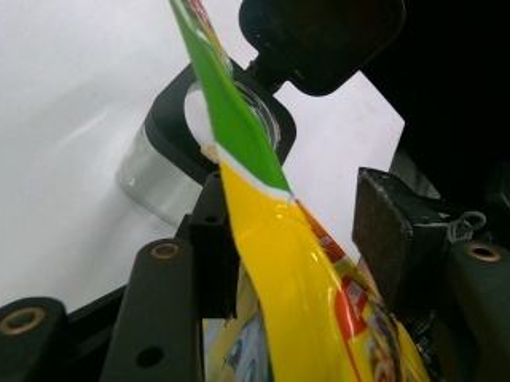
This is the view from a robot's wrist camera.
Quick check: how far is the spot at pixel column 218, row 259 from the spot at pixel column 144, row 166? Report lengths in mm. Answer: The vector from the spot at pixel column 218, row 259 to the spot at pixel column 144, row 166 has a length of 156mm.
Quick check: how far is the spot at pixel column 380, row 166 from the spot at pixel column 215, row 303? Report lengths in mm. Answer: The vector from the spot at pixel column 380, row 166 to the spot at pixel column 215, row 303 has a length of 347mm.
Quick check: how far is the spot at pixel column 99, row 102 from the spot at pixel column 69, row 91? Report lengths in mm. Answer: The vector from the spot at pixel column 99, row 102 to the spot at pixel column 69, row 91 has a length of 19mm.
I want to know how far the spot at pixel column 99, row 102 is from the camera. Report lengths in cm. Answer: In camera coordinates, the spot at pixel column 99, row 102 has a depth of 23.7cm.
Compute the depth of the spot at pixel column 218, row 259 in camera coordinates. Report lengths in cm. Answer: The z-distance from the camera to the spot at pixel column 218, row 259 is 7.9cm.
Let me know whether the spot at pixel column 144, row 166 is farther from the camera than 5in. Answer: Yes.
